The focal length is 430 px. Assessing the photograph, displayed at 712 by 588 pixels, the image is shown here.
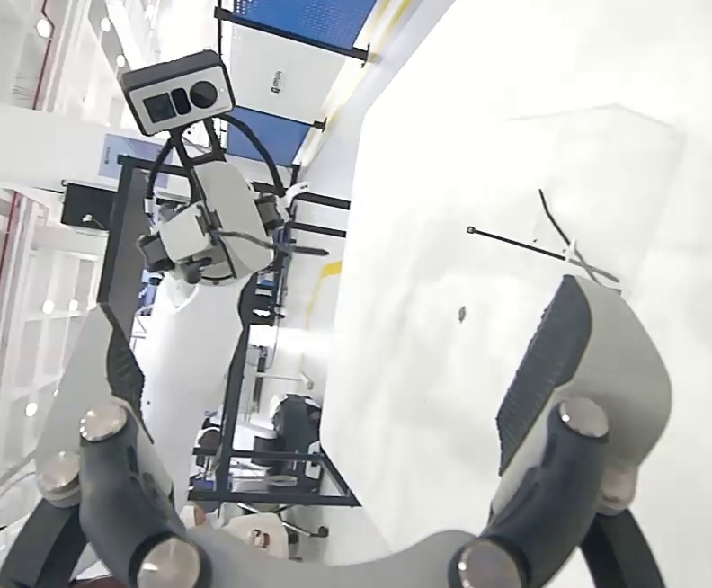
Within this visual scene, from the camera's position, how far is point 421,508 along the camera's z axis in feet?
1.335

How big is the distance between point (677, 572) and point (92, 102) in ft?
16.310

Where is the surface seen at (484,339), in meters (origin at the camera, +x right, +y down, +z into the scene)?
(0.099, 0.038, 0.350)

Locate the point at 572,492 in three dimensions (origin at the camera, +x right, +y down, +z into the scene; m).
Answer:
(0.033, 0.030, 0.069)

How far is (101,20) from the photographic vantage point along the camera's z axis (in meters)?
3.870

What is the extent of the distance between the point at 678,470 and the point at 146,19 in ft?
17.430

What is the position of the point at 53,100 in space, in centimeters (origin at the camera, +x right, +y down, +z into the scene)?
(-249.6, -156.3, 333.2)

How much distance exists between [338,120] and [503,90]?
324.3 centimetres

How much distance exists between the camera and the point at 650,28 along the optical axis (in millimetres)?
218

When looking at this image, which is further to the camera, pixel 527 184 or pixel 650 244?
pixel 527 184

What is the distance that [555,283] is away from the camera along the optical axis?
0.913 feet

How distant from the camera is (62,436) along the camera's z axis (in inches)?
3.24

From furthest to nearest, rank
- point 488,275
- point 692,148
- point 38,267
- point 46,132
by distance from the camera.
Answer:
point 38,267 → point 46,132 → point 488,275 → point 692,148

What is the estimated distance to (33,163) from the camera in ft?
6.829

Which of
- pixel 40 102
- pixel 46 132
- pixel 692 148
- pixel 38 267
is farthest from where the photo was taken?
pixel 38 267

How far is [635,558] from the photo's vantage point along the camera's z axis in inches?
2.98

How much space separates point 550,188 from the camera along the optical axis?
0.953ft

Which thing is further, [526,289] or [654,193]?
[526,289]

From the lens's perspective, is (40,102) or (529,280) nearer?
(529,280)

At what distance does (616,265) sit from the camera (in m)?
0.234

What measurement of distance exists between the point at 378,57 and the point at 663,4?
103.86 inches

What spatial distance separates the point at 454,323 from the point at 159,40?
5061mm

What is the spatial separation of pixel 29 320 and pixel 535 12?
491.5 cm
